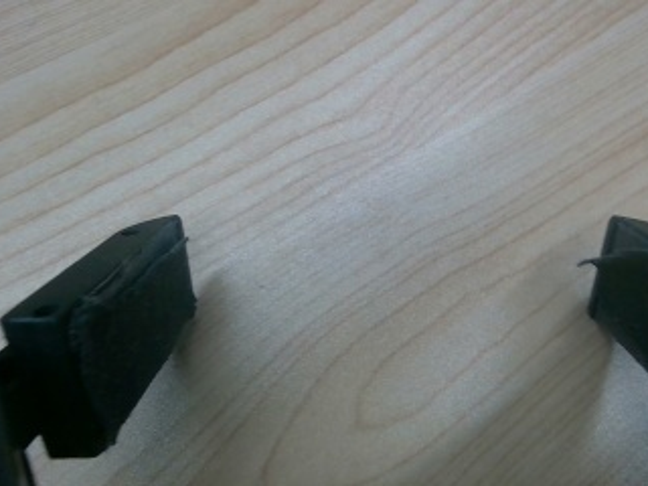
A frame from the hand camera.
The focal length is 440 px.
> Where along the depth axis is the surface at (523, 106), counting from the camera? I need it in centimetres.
12.1 centimetres
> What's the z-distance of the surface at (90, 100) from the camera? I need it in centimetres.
12.8 centimetres
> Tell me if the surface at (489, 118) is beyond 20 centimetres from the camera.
no
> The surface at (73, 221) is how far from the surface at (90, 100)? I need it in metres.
0.039 metres
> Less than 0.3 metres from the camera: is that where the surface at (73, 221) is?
yes
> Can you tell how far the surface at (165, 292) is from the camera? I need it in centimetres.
7.9 centimetres
